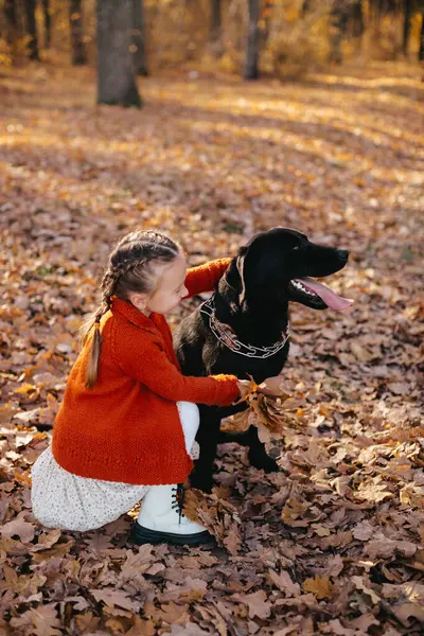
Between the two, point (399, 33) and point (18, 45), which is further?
point (399, 33)

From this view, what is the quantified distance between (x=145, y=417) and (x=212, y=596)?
934 mm

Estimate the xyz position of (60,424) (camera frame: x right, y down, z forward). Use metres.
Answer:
(-0.79, 0.56, 3.08)

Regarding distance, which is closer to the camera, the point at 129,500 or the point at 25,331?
the point at 129,500

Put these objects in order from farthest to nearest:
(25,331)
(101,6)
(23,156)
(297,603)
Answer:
1. (101,6)
2. (23,156)
3. (25,331)
4. (297,603)

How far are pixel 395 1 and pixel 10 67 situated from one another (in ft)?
70.1

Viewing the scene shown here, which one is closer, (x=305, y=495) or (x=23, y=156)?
(x=305, y=495)

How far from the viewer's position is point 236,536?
129 inches

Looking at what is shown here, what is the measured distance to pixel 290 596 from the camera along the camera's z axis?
2.84 m

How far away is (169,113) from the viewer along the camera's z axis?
48.5 feet

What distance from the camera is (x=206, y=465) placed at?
359 cm

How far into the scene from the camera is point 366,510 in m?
3.40

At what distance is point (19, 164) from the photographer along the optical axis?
9.28 metres

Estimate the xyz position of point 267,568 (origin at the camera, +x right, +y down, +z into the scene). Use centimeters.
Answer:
(29, 130, 307)

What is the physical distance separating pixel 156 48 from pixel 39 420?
26.2m

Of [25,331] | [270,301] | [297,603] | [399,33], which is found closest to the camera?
[297,603]

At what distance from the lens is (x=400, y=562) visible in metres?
2.92

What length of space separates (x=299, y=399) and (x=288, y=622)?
2179 millimetres

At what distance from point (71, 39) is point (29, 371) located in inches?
969

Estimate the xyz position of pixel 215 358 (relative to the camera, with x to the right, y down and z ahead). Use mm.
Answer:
(21, 235, 3400)

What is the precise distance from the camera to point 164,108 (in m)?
15.5

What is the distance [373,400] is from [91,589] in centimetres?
277

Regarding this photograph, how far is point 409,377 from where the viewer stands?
504cm
